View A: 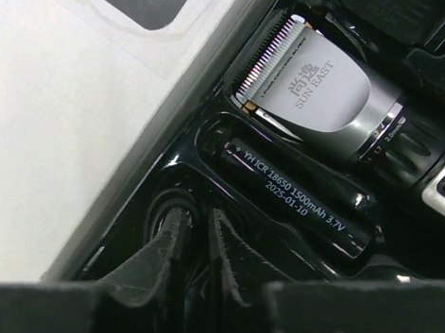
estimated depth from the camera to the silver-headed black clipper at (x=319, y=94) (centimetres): 14.7
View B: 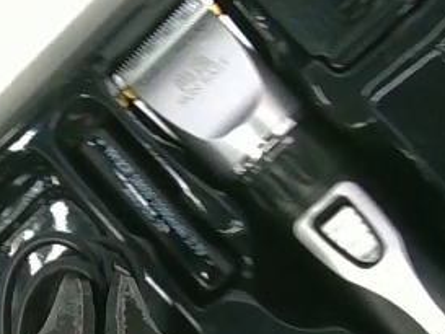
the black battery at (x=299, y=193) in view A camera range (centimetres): 14.4
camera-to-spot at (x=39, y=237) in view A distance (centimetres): 15.8
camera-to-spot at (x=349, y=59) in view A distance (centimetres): 14.5
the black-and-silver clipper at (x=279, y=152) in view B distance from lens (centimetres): 20.7
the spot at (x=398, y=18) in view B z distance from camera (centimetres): 20.7
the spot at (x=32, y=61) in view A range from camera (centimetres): 16.3
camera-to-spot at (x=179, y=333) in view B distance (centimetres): 20.4
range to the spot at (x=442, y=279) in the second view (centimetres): 20.4
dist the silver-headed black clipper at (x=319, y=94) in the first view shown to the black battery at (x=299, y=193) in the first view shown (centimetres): 4.0
